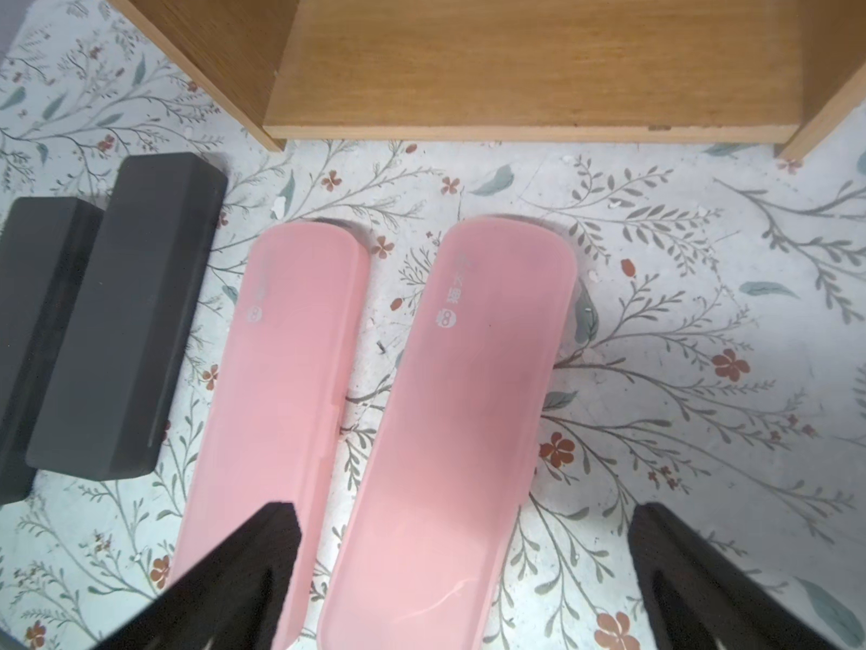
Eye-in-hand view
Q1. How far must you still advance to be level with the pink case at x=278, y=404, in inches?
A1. 3.9 inches.

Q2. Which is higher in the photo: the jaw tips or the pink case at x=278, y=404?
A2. The pink case at x=278, y=404.

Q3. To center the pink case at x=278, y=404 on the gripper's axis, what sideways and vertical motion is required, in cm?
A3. Left 10.5 centimeters, then down 4.2 centimeters.

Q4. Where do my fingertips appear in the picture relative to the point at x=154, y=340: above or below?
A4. Below.

